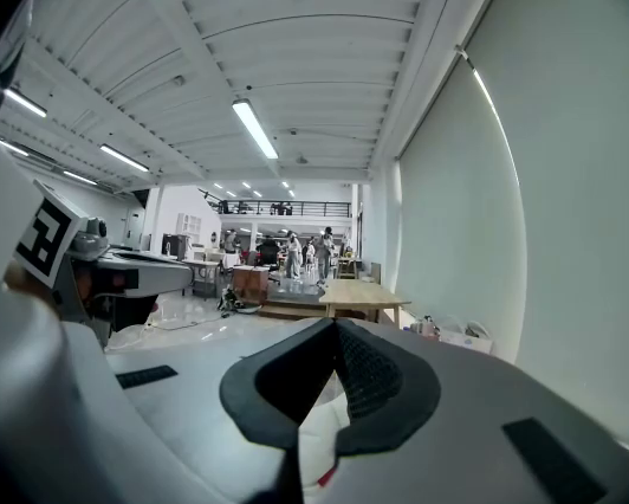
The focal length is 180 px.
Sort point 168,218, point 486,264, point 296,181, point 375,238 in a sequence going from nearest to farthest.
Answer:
1. point 486,264
2. point 375,238
3. point 296,181
4. point 168,218

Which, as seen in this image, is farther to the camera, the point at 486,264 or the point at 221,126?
the point at 221,126

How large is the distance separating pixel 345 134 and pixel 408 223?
62.47 inches

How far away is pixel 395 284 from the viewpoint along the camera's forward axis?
2.28 metres

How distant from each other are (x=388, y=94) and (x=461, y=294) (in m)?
2.11

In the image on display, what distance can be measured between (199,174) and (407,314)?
190.80 inches

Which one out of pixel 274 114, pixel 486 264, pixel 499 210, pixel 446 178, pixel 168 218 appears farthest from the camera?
pixel 168 218

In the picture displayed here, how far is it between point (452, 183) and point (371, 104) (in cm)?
141.6

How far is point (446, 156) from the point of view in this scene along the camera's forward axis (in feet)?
3.58

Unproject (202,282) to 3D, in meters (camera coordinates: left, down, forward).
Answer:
(2.527, 0.720, 3.797)

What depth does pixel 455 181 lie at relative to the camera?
40.19 inches

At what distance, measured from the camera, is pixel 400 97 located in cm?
128.1

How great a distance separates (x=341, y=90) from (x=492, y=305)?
2339mm

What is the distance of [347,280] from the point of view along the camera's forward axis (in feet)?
8.54

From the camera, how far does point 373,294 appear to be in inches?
69.71

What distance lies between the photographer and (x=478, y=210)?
2.709ft

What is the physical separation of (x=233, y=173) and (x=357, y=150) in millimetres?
2768

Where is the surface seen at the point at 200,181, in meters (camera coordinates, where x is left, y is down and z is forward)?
(2.815, -1.625, 3.820)

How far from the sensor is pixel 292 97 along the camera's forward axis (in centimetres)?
163.0

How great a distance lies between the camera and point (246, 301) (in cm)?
339.2

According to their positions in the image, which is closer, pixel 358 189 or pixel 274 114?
pixel 274 114

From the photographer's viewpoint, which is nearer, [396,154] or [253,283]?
[396,154]

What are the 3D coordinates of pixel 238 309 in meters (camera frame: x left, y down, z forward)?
(1.361, 1.032, 3.090)
